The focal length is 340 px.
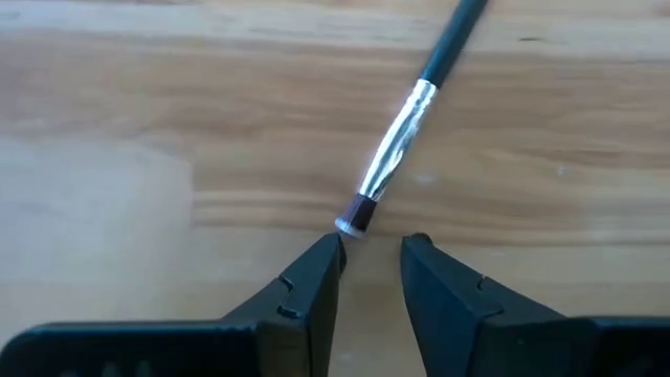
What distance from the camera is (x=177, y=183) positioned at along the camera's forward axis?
100 mm

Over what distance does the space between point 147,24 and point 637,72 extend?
14.8cm

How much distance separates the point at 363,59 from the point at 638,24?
8.4 centimetres

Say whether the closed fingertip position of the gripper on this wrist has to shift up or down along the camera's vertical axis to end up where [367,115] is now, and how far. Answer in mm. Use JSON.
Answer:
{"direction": "up", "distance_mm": 41}

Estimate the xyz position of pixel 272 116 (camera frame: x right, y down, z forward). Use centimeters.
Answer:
(-2.0, -2.2, 10.0)

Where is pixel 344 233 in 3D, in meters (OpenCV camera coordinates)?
(0.001, 0.013, 0.102)

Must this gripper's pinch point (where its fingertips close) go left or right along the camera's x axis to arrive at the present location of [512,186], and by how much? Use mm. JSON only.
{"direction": "right", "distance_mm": 41}

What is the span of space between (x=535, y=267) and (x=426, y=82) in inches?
2.58

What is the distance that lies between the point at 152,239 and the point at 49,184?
34mm

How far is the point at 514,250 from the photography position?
0.340 feet

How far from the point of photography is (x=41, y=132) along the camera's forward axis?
99 mm

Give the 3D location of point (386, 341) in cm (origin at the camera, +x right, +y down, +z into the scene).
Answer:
(1.4, 4.6, 10.3)

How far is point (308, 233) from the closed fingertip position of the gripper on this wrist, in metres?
0.02

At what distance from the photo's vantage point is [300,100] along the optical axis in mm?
101

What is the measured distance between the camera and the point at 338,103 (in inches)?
3.97

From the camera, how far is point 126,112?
9.9 centimetres

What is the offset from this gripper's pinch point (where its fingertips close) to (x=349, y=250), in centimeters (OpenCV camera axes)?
(-0.8, 0.0, -0.7)

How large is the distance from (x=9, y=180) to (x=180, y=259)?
0.06 m

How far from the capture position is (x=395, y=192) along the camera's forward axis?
0.335 ft

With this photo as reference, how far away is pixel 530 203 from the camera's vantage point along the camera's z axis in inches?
4.07

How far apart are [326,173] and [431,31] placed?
0.173ft

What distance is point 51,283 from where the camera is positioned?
100 mm
